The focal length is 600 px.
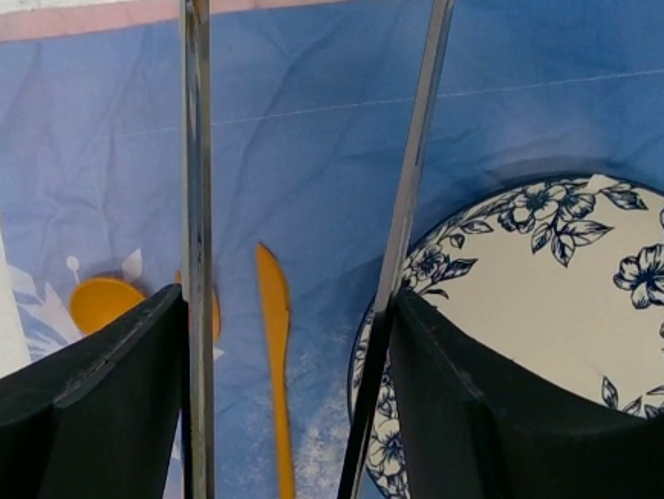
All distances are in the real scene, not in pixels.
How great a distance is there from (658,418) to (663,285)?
1.039ft

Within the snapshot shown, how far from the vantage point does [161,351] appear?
0.122 m

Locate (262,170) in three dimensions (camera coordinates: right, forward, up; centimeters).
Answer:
(-3.4, 29.2, 3.9)

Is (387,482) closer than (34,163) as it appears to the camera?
No

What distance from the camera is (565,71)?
0.289 meters

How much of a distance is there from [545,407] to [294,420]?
27.0 centimetres

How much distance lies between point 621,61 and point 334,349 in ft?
0.667

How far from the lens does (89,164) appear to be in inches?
11.24

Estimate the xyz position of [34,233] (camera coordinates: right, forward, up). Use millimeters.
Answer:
(-149, 293, 8)

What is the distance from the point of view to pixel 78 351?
0.326 feet

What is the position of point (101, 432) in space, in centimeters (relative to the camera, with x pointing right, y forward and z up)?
(-3.5, 9.0, -2.8)

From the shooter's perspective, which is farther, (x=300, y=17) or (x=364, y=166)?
(x=364, y=166)

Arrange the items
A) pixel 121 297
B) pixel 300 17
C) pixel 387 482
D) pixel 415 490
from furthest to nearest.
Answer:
pixel 387 482
pixel 121 297
pixel 300 17
pixel 415 490

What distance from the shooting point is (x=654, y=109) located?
11.69 inches

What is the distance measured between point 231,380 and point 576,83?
232mm

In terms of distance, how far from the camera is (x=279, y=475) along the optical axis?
33.8cm

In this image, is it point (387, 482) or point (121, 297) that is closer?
point (121, 297)

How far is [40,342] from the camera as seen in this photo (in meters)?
0.308

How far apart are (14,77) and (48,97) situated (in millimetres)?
17

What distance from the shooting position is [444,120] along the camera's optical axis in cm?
29.1

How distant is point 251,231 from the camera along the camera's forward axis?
0.301m

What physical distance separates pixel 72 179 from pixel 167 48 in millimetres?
79

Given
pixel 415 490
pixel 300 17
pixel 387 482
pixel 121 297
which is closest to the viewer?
pixel 415 490
